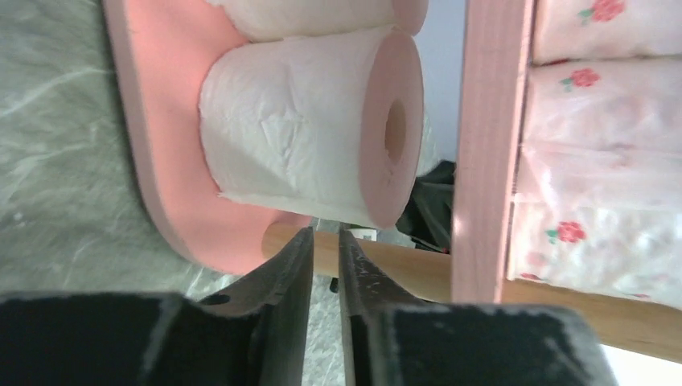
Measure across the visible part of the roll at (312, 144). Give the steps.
Real size ≈ 9.4 cm
Endpoints: (309, 38), (315, 216)
Size in pixels = √((315 − 309)² + (216 − 38)²) = 178 px
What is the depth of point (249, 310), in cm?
6.4
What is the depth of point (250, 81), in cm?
18.3
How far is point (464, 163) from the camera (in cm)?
10.1
